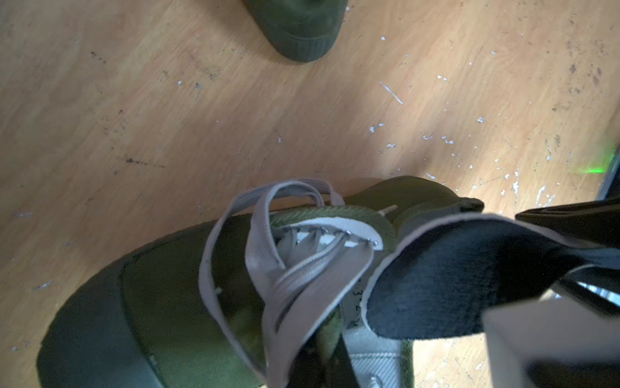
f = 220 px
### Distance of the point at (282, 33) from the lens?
0.16 m

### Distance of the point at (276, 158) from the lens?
0.20 m

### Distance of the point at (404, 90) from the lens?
0.23 m

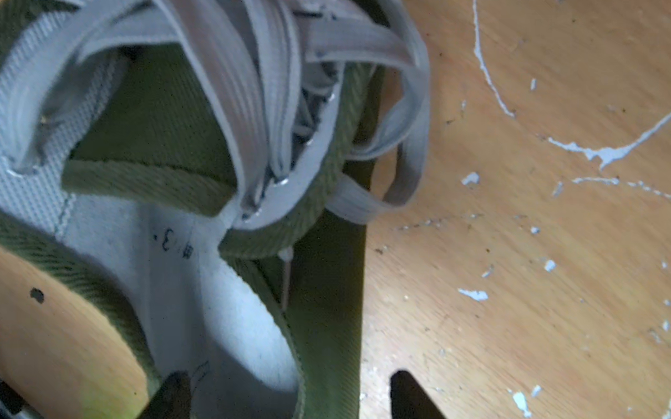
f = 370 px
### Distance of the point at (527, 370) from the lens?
0.18 m

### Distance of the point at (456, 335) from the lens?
0.18 m

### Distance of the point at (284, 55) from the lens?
0.08 m

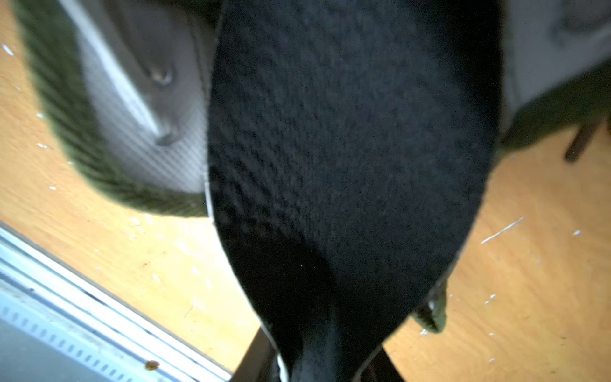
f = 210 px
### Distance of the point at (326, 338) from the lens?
0.07 m

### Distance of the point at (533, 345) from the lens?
0.19 m

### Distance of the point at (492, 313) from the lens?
0.19 m

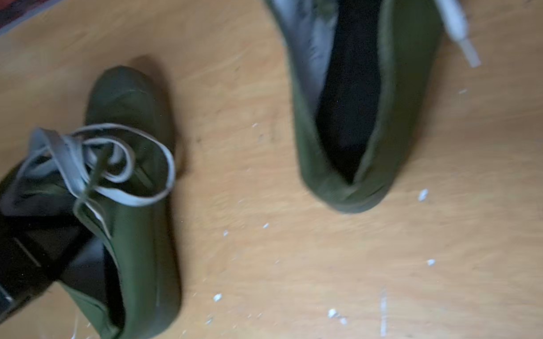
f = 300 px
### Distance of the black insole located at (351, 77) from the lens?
0.22 m

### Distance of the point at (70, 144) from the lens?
0.29 m

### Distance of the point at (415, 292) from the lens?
0.19 m

